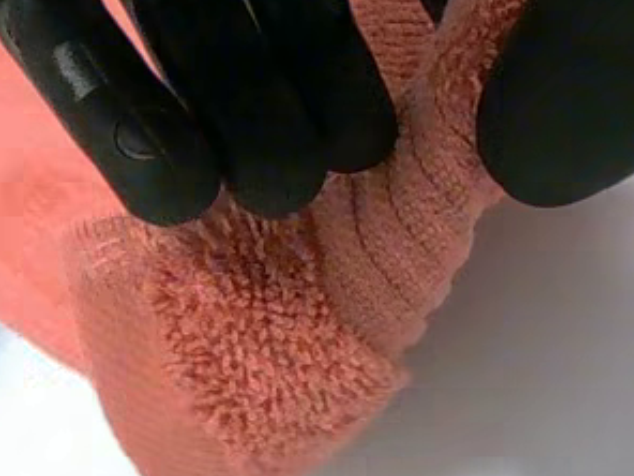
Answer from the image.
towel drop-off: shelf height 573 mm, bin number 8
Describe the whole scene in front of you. Black robotic fingers reach in from the top of the view and hold a folded, orange-pink towel. The fabric has a fluffy looped patch and a flatter ribbed band. Behind it is a plain pale grey and white background.
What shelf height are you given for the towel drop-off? The shelf height given for the towel drop-off is 573 mm.
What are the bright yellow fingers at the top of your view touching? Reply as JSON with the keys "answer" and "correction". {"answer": "a fuzzy fabric", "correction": "the fingers are black, not yellow"}
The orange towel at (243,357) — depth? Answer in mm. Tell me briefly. Approximately 151 millimeters.
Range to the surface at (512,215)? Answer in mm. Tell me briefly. Roughly 177 millimeters.
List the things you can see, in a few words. Black gripper fingers, orange-pink towel, pale surface
